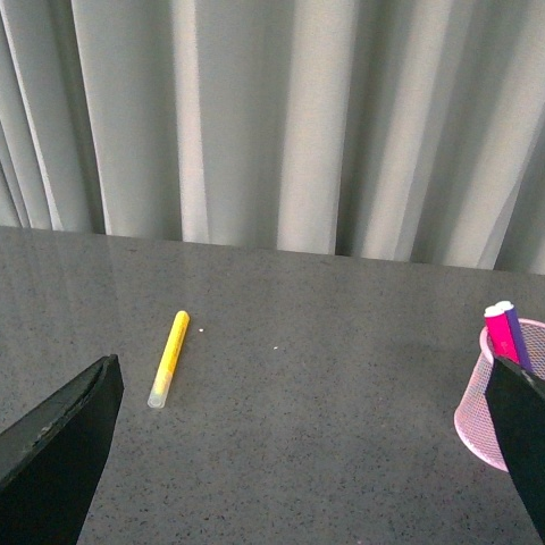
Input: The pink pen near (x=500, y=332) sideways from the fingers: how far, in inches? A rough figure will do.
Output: About 7 in right.
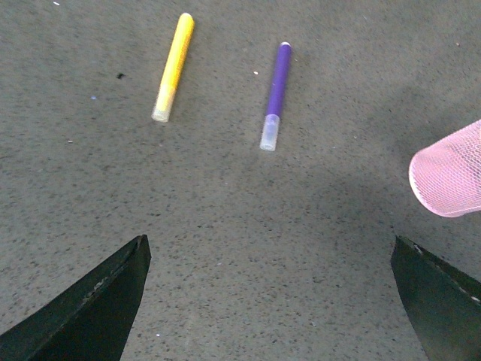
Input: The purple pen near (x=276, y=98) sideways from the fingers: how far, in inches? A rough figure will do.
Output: About 1 in right.
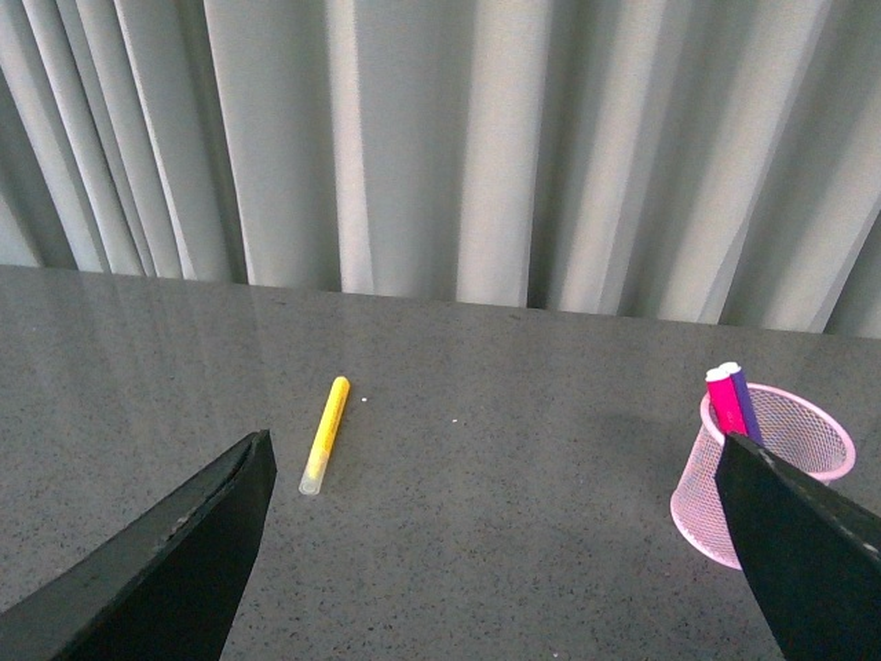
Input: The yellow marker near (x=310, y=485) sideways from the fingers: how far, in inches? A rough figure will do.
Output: About 4 in left.
